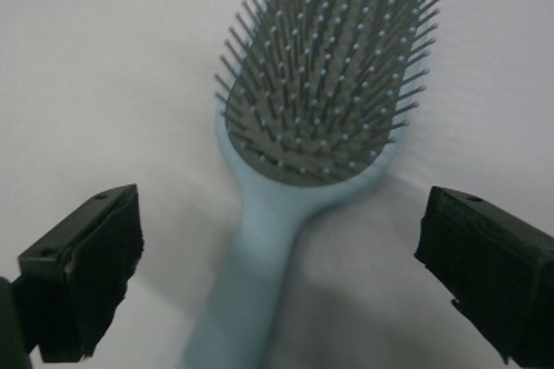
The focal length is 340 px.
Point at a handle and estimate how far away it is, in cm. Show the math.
Location: (228, 339)
Edge pixels: (218, 281), (276, 305)
Size in pixels = √((276 - 218)² + (305 - 281)²) = 63 px
Physical size ≈ 2.2 cm
Depth = focal length × physical size / size in pixels = 340 × 2.2 / 63 = 11.9 cm
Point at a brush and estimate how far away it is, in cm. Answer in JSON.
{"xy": [314, 96], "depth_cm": 12.1}
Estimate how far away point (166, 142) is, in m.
0.150
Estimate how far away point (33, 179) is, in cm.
15.2
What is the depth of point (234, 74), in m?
0.130
